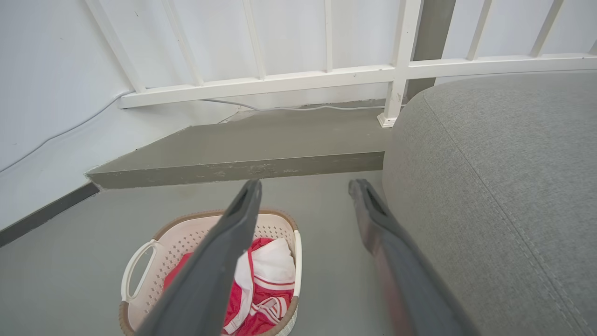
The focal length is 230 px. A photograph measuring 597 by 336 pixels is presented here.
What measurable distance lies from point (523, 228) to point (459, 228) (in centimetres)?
5.5

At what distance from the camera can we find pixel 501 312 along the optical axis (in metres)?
0.174

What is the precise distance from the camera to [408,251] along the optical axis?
6.9 cm

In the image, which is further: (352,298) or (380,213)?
(352,298)

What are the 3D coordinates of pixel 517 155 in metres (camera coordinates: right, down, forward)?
(0.224, -0.011, 0.226)

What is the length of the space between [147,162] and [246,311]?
0.588 metres

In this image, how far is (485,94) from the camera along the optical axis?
31.0 cm

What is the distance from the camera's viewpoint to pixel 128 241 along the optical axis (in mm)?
597

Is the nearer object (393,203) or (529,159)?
(529,159)

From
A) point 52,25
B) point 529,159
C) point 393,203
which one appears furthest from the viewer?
point 52,25

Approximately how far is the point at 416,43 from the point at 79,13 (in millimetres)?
1020

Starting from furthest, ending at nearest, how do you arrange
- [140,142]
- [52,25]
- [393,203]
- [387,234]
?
[140,142] > [52,25] > [393,203] > [387,234]

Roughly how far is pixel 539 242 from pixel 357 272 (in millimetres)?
346

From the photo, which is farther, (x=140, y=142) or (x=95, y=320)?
(x=140, y=142)

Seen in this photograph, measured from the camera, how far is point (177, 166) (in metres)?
0.696

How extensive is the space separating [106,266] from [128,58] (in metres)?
0.560

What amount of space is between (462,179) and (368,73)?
1.555ft

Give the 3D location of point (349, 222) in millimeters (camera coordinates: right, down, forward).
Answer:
(124, 139, 561)

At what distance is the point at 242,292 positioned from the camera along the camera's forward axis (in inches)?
16.54

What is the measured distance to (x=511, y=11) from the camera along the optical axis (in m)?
0.605

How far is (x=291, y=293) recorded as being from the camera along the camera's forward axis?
410 millimetres

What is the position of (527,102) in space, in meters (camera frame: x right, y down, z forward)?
(0.287, -0.080, 0.274)

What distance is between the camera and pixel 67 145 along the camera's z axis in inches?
25.47
